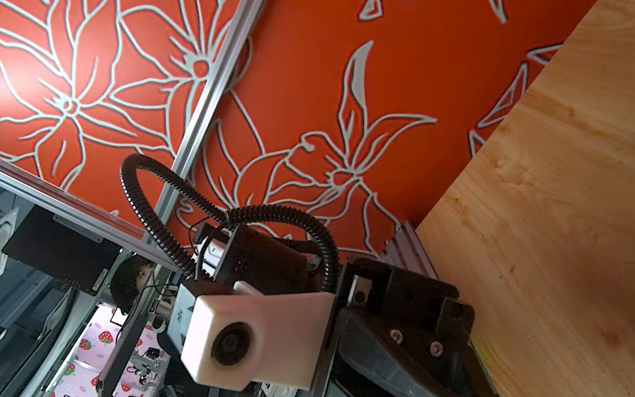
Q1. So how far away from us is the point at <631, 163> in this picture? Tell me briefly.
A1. Maybe 397mm.

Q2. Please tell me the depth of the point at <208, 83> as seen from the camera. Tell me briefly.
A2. About 618mm from the camera.

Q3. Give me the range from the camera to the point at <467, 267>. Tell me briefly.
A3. Roughly 527mm from the viewpoint.

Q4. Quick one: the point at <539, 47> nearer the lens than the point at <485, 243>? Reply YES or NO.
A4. NO

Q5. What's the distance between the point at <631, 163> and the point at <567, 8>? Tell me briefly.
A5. Looks like 321mm.

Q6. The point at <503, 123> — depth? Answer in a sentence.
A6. It's 601mm away.

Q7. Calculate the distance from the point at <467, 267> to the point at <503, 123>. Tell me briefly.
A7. Just about 216mm.

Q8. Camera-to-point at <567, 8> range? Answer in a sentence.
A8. The depth is 612mm.

